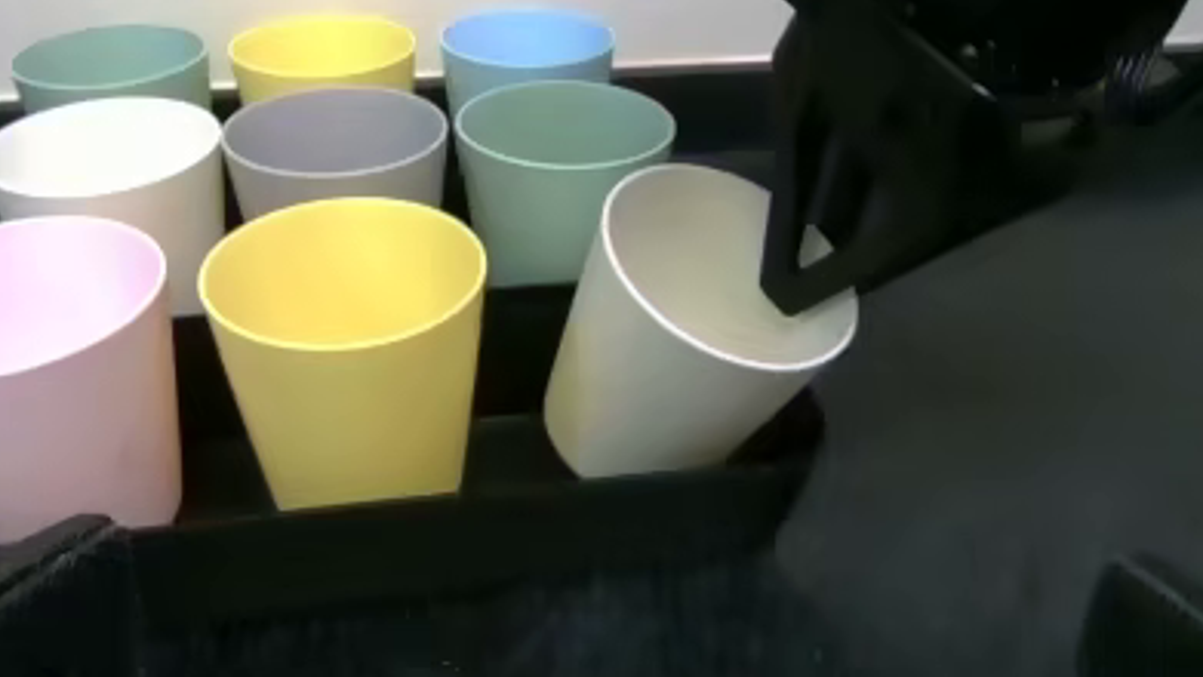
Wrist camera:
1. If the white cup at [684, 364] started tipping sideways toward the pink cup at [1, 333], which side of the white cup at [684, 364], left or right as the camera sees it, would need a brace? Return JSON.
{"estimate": "left"}
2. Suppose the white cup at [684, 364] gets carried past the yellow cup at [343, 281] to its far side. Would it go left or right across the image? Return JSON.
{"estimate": "left"}
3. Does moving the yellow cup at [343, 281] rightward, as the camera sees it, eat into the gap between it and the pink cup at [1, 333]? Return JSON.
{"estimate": "no"}
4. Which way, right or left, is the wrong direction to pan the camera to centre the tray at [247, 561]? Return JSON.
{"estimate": "right"}
